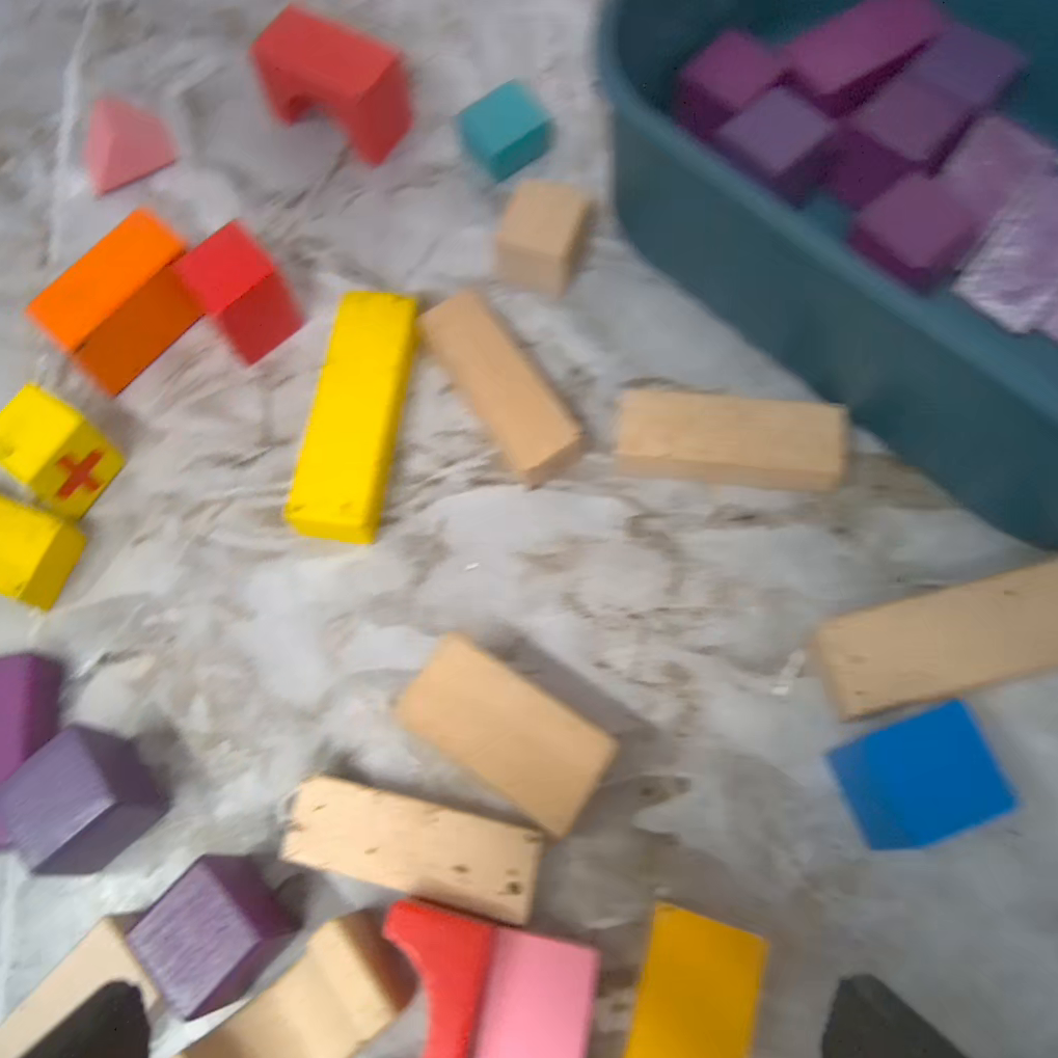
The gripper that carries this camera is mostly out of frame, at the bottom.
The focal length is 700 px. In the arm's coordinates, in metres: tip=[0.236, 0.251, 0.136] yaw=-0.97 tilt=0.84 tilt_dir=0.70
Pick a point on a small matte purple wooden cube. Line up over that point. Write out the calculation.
Small matte purple wooden cube: at (80, 802)
Going straight down, the gripper lands at: (535, 964)
Error right in the image ≈ -0.130 m
Error up in the image ≈ 0.039 m
Image right, in the arm's axes = (cos(yaw), sin(yaw)) = (cos(-0.97), sin(-0.97)) = (0.565, -0.825)
Image up, in the arm's axes = (-sin(yaw), cos(yaw)) = (0.825, 0.565)
Move = error right · image right + error up · image up = -0.130 · (0.565, -0.825) + 0.039 · (0.825, 0.565) = (-0.041, 0.129) m
Target = tip + move = (0.236, 0.251) + (-0.041, 0.129) = (0.195, 0.380) m
Length of the move = √((-0.041)² + 0.129²) = 0.135 m
Lined up already (within 0.02 m)? 0.135 ≥ 0.02, so no
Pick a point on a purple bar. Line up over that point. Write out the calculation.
Purple bar: at (3, 689)
Going straight down, the gripper lands at: (535, 964)
Error right in the image ≈ -0.174 m
Error up in the image ≈ 0.075 m
Image right, in the arm's axes = (cos(yaw), sin(yaw)) = (cos(-0.97), sin(-0.97)) = (0.565, -0.825)
Image up, in the arm's axes = (-sin(yaw), cos(yaw)) = (0.825, 0.565)
Move = error right · image right + error up · image up = -0.174 · (0.565, -0.825) + 0.075 · (0.825, 0.565) = (-0.036, 0.186) m
Target = tip + move = (0.236, 0.251) + (-0.036, 0.186) = (0.200, 0.437) m
Length of the move = √((-0.036)² + 0.186²) = 0.189 m
Lined up already (within 0.02 m)? 0.189 ≥ 0.02, so no
